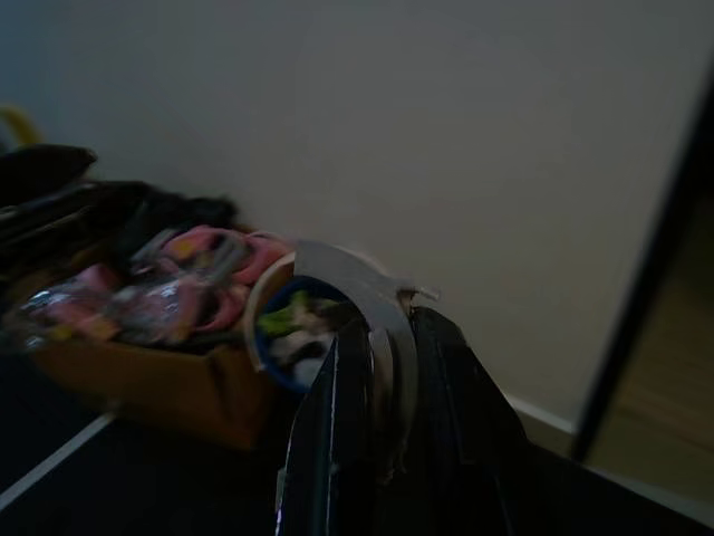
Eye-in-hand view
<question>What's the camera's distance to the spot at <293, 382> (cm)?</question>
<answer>79.8</answer>
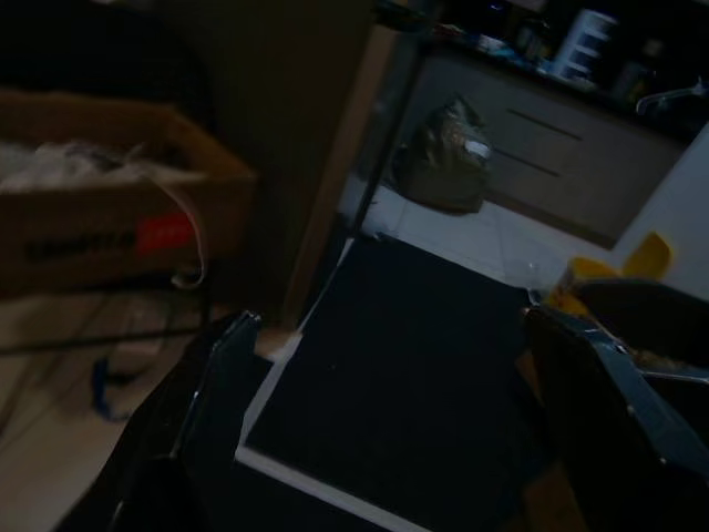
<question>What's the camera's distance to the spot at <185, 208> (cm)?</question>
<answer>68.0</answer>
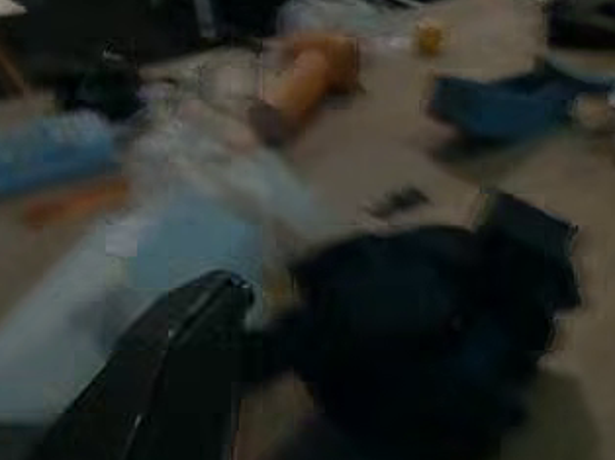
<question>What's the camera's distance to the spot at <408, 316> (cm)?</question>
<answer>24.1</answer>
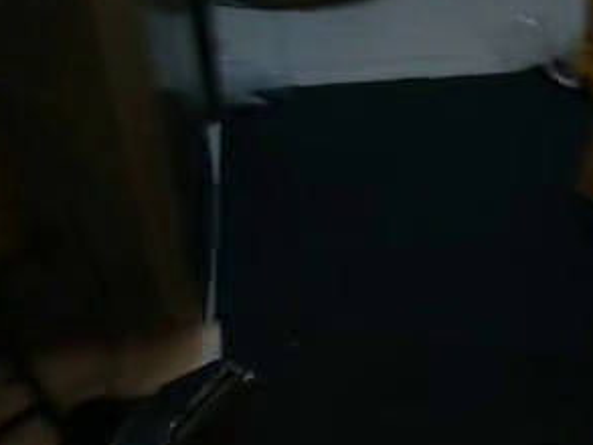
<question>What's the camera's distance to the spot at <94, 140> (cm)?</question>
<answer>107.3</answer>
